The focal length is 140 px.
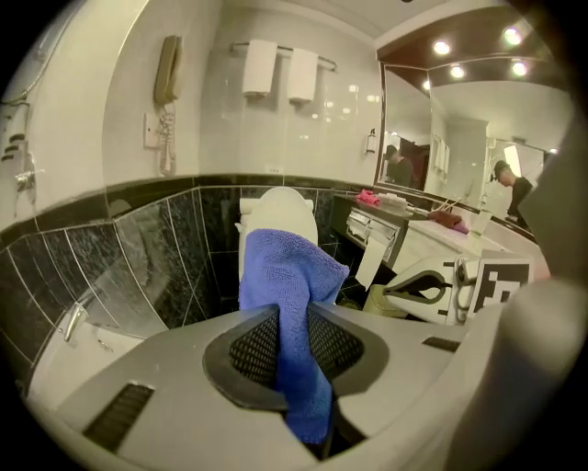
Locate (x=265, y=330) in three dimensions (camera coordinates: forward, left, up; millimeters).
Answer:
(78, 17, -61)

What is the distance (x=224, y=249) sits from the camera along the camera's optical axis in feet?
2.778

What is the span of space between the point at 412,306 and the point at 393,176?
108.3 centimetres

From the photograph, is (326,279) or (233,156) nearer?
(326,279)

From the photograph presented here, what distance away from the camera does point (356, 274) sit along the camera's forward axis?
0.701m

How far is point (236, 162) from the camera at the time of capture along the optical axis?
2.171ft

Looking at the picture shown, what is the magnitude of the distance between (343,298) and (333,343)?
4.033 ft

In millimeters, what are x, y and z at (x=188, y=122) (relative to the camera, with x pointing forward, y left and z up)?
(418, 439, 483)

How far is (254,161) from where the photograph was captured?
685mm

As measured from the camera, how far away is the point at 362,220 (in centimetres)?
67.4

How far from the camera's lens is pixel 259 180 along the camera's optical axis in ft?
2.413

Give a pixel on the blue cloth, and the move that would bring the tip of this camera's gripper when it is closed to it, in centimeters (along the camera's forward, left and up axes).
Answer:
(287,277), offset (-1.1, 1.1, 2.2)

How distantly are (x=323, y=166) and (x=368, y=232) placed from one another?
48.1 centimetres

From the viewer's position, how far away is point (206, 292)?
68.3 centimetres

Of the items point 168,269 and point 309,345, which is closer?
point 309,345

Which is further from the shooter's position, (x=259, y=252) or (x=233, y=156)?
(x=233, y=156)

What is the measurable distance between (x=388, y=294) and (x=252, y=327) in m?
0.207

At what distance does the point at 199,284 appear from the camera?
23.94 inches
